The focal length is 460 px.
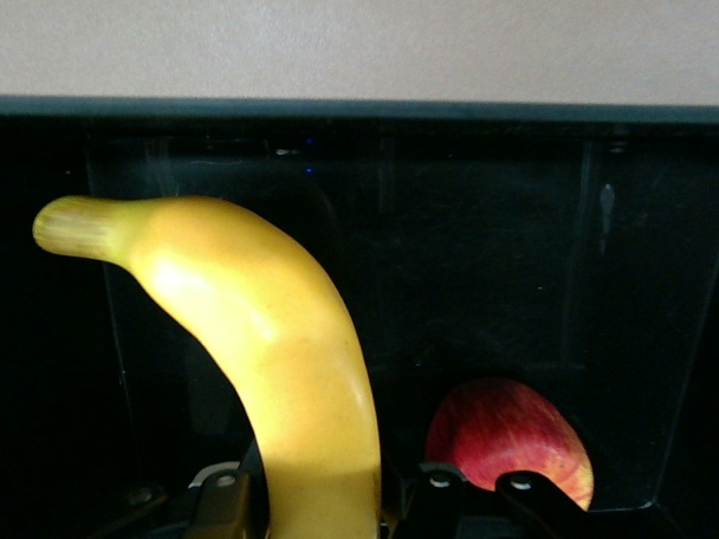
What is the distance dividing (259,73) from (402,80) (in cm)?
5.9

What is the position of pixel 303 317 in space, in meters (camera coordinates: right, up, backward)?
(-0.014, -0.012, -0.116)

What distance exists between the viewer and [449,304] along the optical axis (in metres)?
0.226

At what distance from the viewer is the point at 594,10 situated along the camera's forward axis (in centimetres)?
19.0

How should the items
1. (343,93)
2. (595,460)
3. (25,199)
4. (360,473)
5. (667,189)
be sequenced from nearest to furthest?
(360,473) → (25,199) → (343,93) → (667,189) → (595,460)

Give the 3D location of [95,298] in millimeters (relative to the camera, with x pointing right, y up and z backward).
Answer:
(-117, -13, -200)

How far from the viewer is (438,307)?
22.6cm

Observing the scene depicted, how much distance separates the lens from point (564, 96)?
0.200 m

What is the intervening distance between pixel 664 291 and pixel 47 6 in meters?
0.303

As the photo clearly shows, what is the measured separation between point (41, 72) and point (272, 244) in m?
0.139

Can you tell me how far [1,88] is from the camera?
0.181 metres

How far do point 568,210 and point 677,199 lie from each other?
0.054m

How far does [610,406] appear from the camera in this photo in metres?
0.253

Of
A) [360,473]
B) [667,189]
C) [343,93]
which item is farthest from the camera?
[667,189]

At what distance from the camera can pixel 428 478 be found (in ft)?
0.382

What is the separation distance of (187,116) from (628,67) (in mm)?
191

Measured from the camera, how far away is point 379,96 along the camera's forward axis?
7.62 inches

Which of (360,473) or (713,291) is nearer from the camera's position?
(360,473)

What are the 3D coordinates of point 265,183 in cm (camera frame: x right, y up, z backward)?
(-4.1, 3.7, -19.9)

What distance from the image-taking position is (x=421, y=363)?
23.5 cm

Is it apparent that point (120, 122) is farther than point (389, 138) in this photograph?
No

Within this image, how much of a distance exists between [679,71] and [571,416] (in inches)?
7.03
